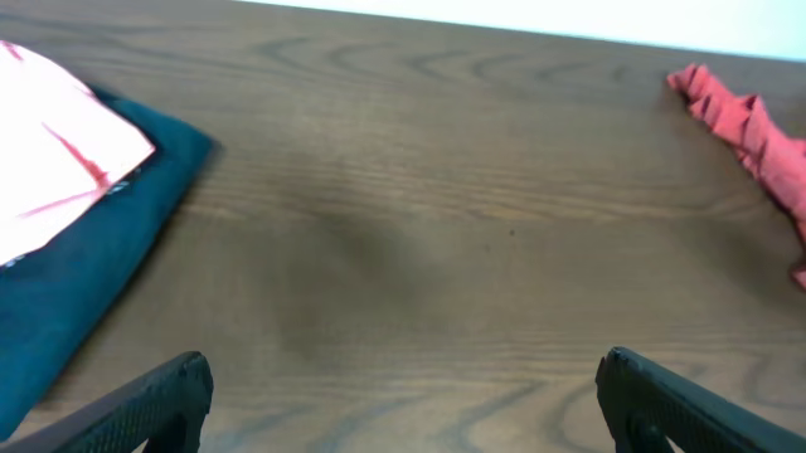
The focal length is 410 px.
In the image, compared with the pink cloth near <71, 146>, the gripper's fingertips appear lower.
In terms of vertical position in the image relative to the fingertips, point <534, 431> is further down.
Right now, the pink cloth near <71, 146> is 0.312m from the gripper tips.
